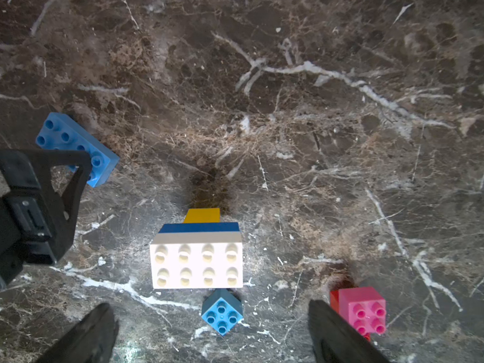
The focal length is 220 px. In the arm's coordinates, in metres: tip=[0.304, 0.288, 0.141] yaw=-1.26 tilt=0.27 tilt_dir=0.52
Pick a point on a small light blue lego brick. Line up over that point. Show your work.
Small light blue lego brick: pixel (222, 307)
Going straight down, the gripper lands at: (217, 255)
Offset right in the image ≈ 0.004 m
Offset up in the image ≈ -0.084 m
Image right, in the arm's axes = (cos(yaw), sin(yaw)) = (cos(-1.26), sin(-1.26)) = (0.306, -0.952)
Image up, in the arm's axes = (-sin(yaw), cos(yaw)) = (0.952, 0.306)
Move = offset right × image right + offset up × image up = 0.004 × (0.306, -0.952) + (-0.084) × (0.952, 0.306) = (-0.079, -0.030) m
New position = tip + move = (0.304, 0.288) + (-0.079, -0.030) = (0.225, 0.258) m
Distance to move = √((-0.079)² + (-0.030)²) = 0.085 m
Lined up to begin with (within 0.02 m)? 0.085 ≥ 0.02, so no
